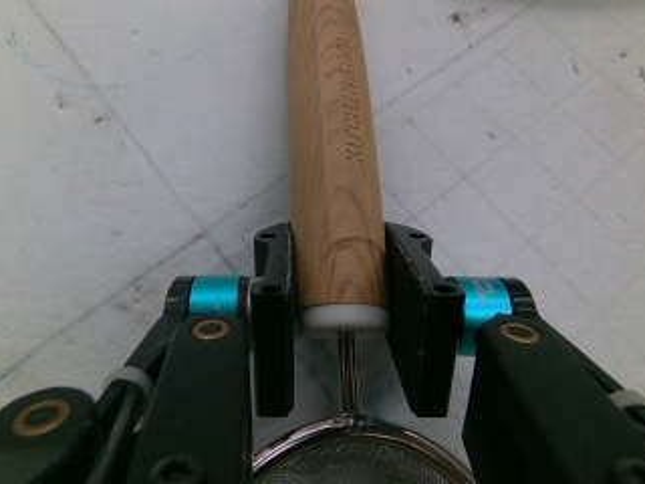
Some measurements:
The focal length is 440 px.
<question>Compute the depth of the spot at (593,277) in camera coordinates.
(a) 0.12 metres (b) 0.05 metres</question>
<answer>(a) 0.12 metres</answer>
<question>What's the length of the vector from the spot at (252,228) to the spot at (369,57)?
(a) 0.02 metres (b) 0.01 metres (c) 0.04 metres (d) 0.07 metres</question>
<answer>(d) 0.07 metres</answer>
<question>What distance is the spot at (369,57) from the camera at?
(a) 0.01 metres (b) 0.14 metres (c) 0.06 metres (d) 0.03 metres</question>
<answer>(b) 0.14 metres</answer>
<question>Estimate the camera's range to the spot at (599,257).
(a) 0.04 metres (b) 0.12 metres (c) 0.07 metres</question>
<answer>(b) 0.12 metres</answer>
<question>The spot at (252,228) closer than 0.07 metres to the lens?
(a) Yes (b) No</question>
<answer>(b) No</answer>
<question>How far do you reckon the spot at (61,31) is from the spot at (335,247)?
(a) 0.06 metres (b) 0.12 metres</question>
<answer>(b) 0.12 metres</answer>
<question>Which would the camera see as farther away: the spot at (613,361) or the spot at (335,247)?
(a) the spot at (613,361) (b) the spot at (335,247)</question>
<answer>(a) the spot at (613,361)</answer>
<question>What is the distance between the spot at (613,361) and the spot at (593,277), measured point to point (meters)?</question>
<answer>0.02 metres</answer>
